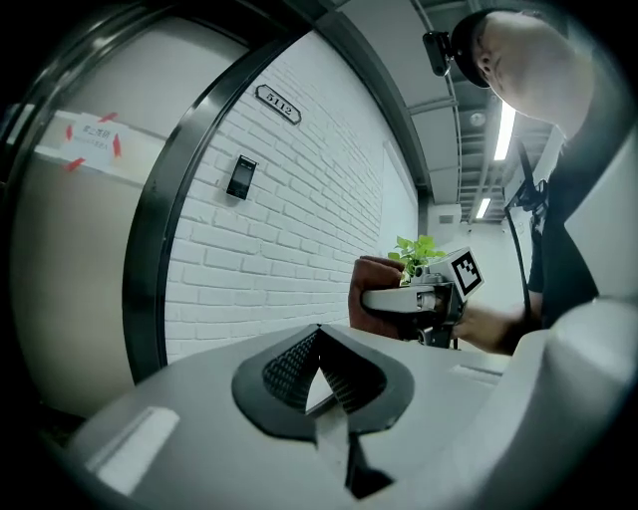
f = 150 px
Of the cloth at x=361, y=281 and the small dark plate at x=239, y=176, the camera is farther from the small dark plate.
Looking at the spot at pixel x=405, y=305 and the spot at pixel x=433, y=166, what sits nearer the lens is the spot at pixel x=405, y=305.
The estimated depth of the spot at pixel x=223, y=322 from the camera is 451mm.
Between the small dark plate at x=239, y=176 and the cloth at x=361, y=281, the distance is 509mm.
Checking the spot at pixel x=238, y=290 against the spot at pixel x=366, y=247, the farther from the camera turns out to be the spot at pixel x=366, y=247.
The actual distance between the spot at pixel x=238, y=290 and the spot at pixel x=433, y=166 is close to 3385mm.
The Euclidean distance from the spot at pixel x=405, y=305 to the spot at pixel x=366, y=247 measures 1061mm.
